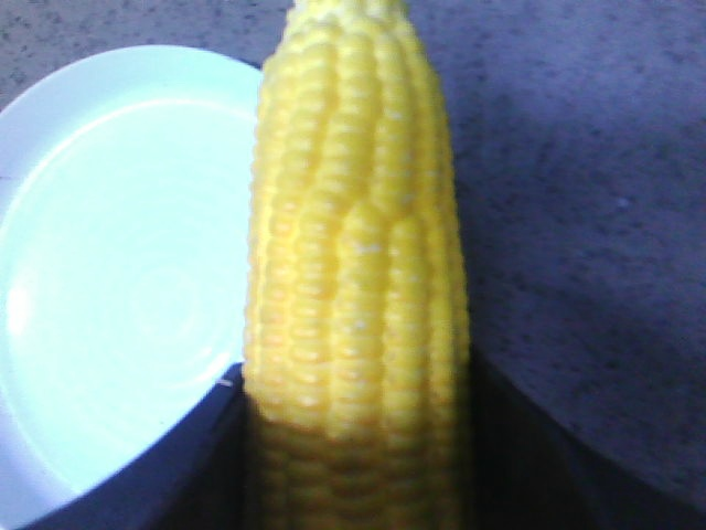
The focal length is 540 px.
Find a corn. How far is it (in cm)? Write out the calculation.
Location: (353, 277)
Edge pixels: (250, 265), (462, 265)
Size in pixels = 462 - 250 = 212 px
Actual size ≈ 4.2 cm
Distance from the camera = focal length · actual size / size in pixels = 540 · 4.2 / 212 = 10.7 cm
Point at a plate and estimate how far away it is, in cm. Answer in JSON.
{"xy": [111, 266], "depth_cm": 21.2}
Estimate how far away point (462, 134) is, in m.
0.19
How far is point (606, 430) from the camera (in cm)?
17.0
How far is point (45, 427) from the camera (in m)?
0.21
